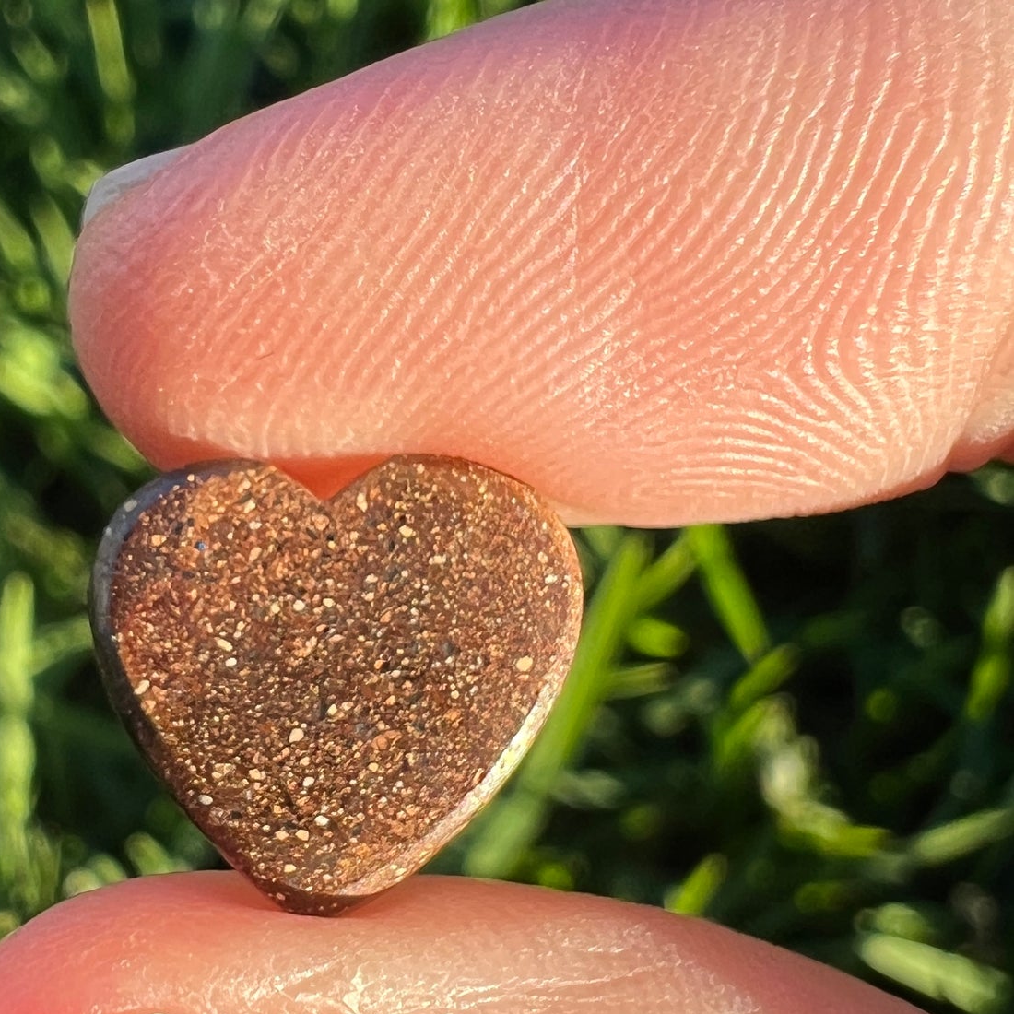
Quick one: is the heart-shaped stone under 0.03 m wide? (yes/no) yes
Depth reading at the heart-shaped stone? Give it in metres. 0.056
